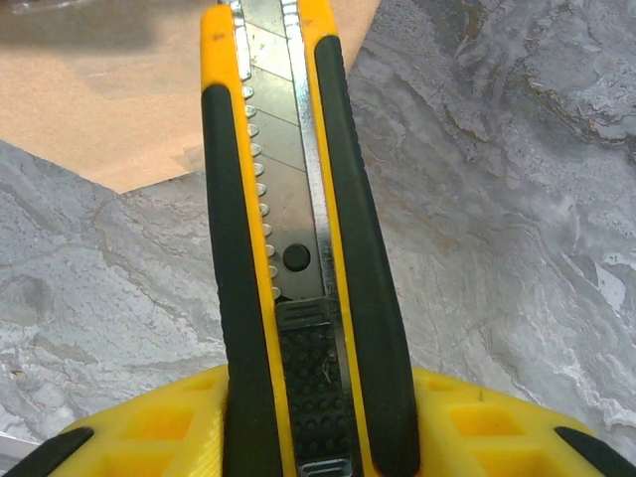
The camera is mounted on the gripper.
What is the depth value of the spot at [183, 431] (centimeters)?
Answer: Around 6.7 cm.
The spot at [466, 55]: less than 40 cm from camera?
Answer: Yes.
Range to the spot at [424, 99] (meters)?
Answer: Around 0.271 m.
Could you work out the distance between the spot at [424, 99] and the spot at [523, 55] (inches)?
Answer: Around 3.5 in.
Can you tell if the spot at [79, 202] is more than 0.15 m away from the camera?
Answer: Yes.
